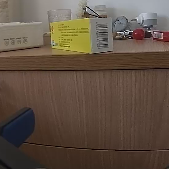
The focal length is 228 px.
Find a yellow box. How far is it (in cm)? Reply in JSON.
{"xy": [73, 35], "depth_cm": 36.3}
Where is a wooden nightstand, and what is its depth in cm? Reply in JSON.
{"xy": [110, 107], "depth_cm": 34.8}
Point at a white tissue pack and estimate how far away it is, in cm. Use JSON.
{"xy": [10, 37], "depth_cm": 43.2}
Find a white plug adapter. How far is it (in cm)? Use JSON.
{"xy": [148, 19], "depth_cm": 69.4}
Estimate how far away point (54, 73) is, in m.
0.352
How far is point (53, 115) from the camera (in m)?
0.365
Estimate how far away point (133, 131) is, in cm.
34.8
